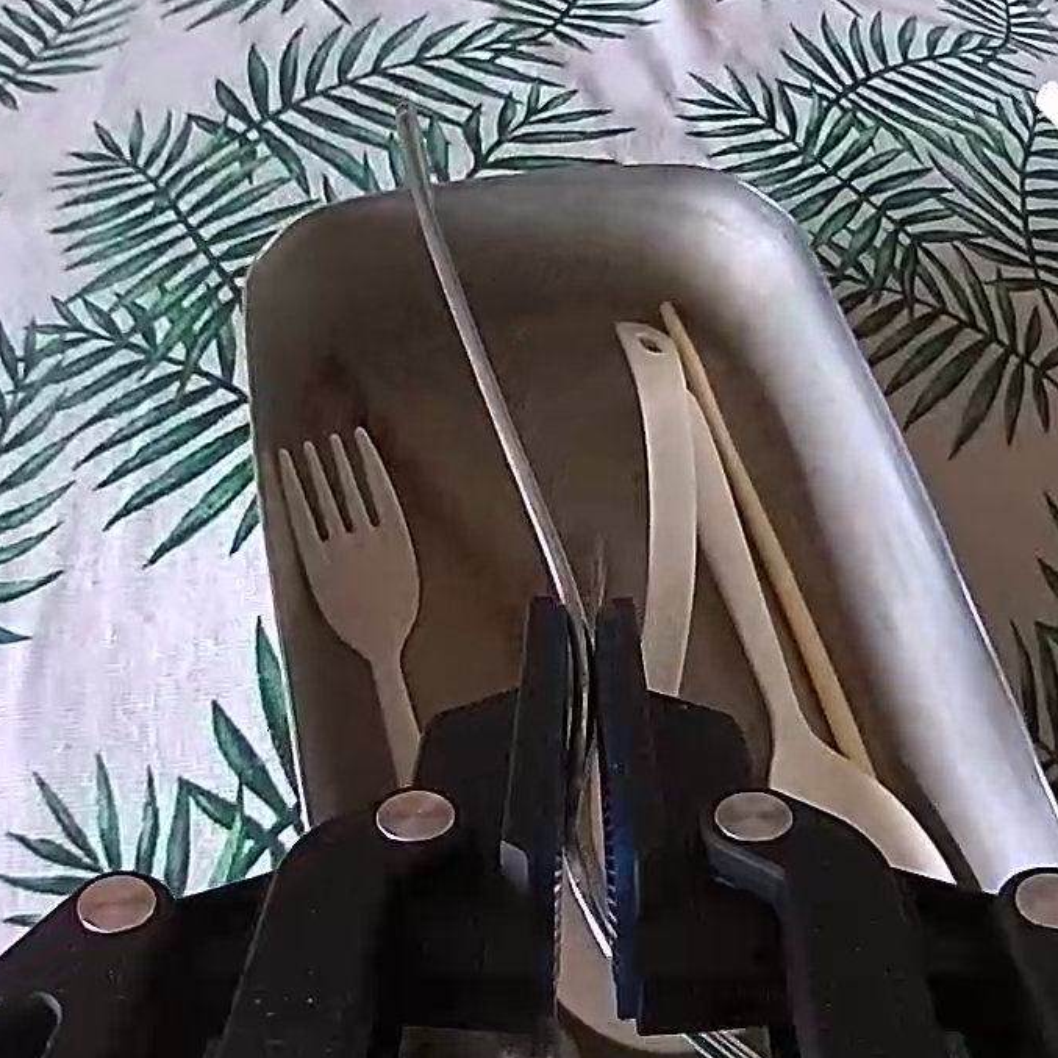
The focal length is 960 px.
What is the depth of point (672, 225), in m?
0.226
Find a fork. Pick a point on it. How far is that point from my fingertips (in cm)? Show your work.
Where the fingertips would meet: pixel (580, 639), depth: about 13.1 cm
Fork: pixel (352, 535), depth: about 20.4 cm
Ahead = object depth - fingertip depth = 20.4 - 13.1 = 7.3 cm
Right of the fingertips: about -5.0 cm
Down from the fingertips: about -0.3 cm
Distance = sqrt(ahead^2 + right^2 + down^2) = sqrt(7.3^2 + (-5.0)^2 + (-0.3)^2) = 8.9 cm
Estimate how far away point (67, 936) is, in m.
0.061
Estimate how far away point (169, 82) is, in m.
0.301
